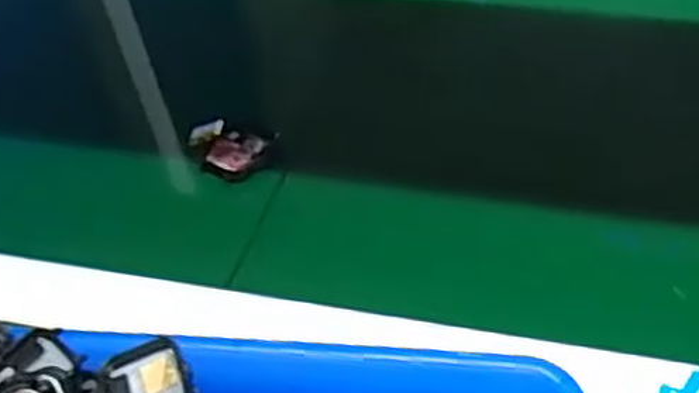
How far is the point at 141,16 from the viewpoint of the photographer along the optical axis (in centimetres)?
92.7

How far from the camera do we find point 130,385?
0.421 meters

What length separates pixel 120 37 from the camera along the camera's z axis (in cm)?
93.7

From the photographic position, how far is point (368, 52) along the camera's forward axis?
35.82 inches

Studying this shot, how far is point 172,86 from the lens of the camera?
980 mm

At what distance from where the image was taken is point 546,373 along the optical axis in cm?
39.4
